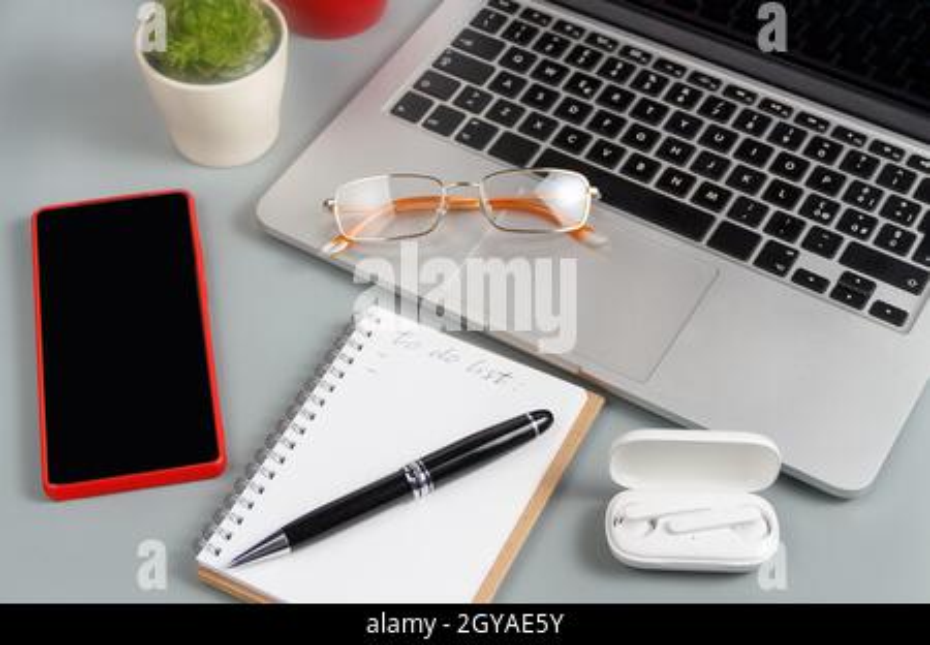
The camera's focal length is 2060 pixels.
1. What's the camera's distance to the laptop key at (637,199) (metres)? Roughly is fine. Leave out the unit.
0.95
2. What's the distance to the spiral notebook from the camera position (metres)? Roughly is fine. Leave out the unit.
0.88
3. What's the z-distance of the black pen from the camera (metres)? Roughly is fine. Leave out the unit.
0.85
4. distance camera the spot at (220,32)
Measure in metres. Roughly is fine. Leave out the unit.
0.91
